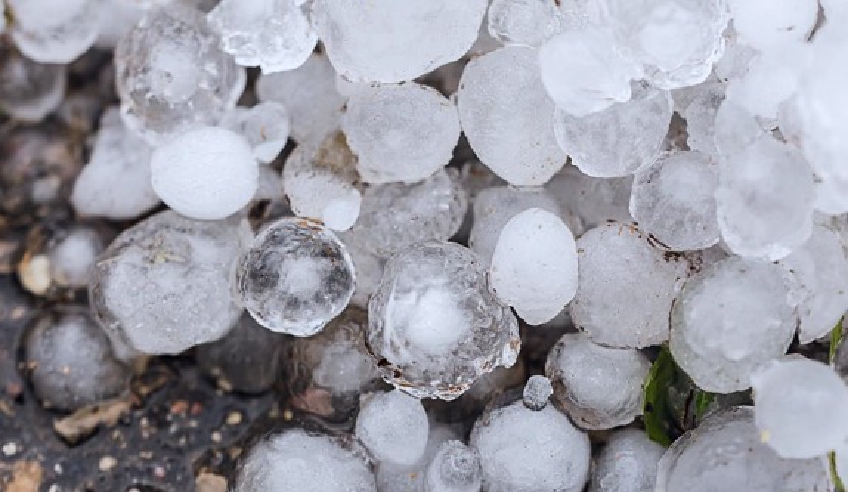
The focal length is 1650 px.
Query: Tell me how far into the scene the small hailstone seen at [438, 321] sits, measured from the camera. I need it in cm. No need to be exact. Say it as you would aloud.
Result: twenty-six centimetres
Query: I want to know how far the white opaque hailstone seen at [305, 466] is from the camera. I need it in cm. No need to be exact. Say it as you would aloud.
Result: twenty-eight centimetres
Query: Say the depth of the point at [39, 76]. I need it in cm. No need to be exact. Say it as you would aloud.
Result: thirty-two centimetres
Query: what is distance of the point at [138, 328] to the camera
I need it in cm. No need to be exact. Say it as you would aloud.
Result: twenty-eight centimetres
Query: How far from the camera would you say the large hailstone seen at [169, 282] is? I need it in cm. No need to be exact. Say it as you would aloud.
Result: twenty-eight centimetres
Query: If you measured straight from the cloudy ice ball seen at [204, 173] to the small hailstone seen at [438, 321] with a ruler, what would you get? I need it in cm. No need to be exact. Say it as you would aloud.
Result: five centimetres
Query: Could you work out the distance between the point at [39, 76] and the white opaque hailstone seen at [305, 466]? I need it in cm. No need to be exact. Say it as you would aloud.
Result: ten centimetres
